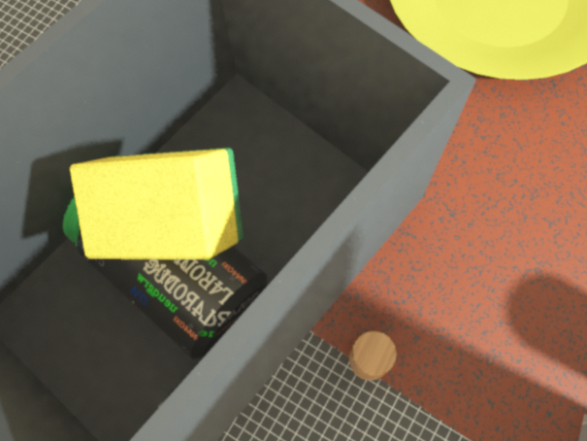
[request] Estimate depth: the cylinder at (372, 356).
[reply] Around 39.5 cm.
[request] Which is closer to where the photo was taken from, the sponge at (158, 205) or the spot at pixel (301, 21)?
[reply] The sponge at (158, 205).
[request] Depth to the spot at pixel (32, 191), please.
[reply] Around 39.6 cm.
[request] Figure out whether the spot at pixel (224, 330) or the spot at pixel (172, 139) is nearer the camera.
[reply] The spot at pixel (224, 330).
